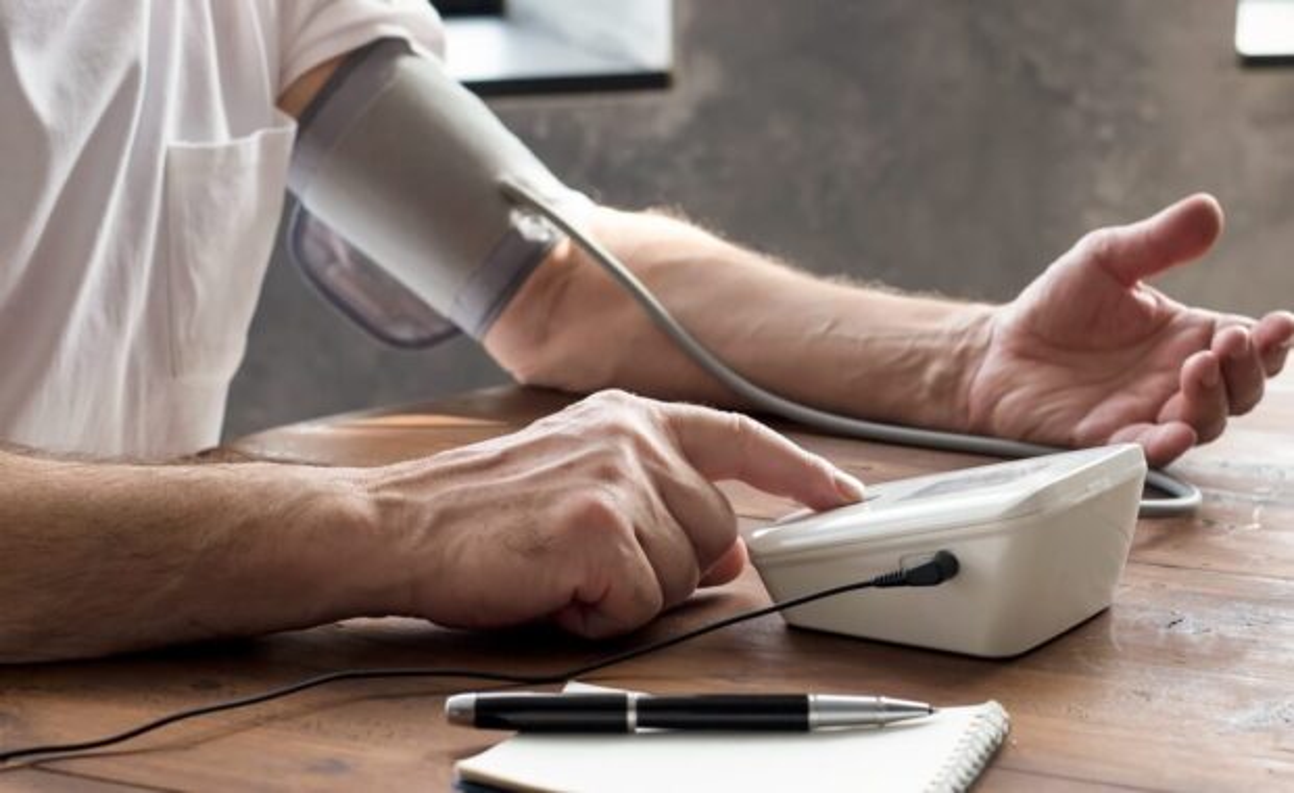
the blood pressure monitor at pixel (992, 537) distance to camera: 967 millimetres
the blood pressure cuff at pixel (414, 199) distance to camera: 1418 millimetres
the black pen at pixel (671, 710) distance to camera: 901 millimetres
